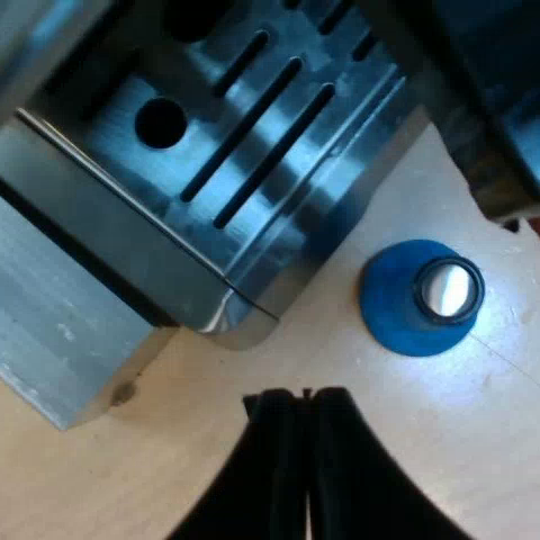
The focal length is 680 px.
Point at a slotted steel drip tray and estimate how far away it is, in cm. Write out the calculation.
Pixel: (232, 120)
Endpoints: (101, 28), (346, 233)
Apparent size = √((346 - 101)² + (233 - 28)²) = 319 px
Real size ≈ 12.1 cm
Distance = focal length × real size / apparent size = 680 × 12.1 / 319 = 25.8 cm
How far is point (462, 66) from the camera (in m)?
0.12
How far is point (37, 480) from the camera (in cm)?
30.1
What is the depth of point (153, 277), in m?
0.25
